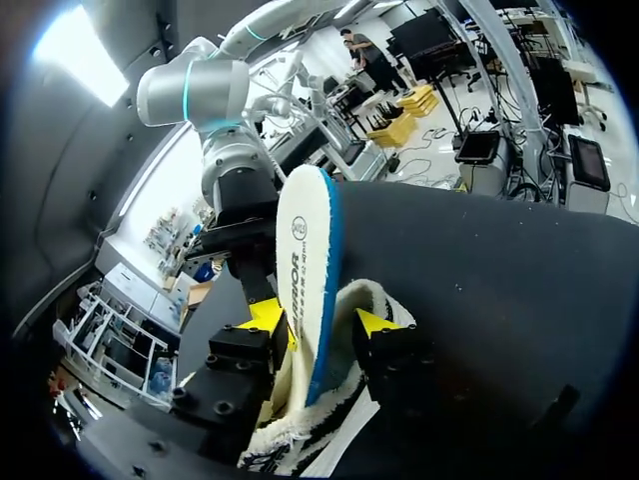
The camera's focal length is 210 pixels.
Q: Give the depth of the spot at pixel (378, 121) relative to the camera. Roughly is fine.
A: It's about 203 centimeters away.
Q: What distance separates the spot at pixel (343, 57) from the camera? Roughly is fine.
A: The spot at pixel (343, 57) sits about 419 centimeters away.
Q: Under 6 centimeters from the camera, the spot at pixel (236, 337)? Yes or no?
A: No
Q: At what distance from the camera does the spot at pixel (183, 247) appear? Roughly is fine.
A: Estimated at 395 centimeters.
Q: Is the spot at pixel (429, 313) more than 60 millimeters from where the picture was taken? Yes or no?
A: Yes
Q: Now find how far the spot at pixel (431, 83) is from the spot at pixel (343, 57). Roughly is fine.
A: That's roughly 328 centimeters.
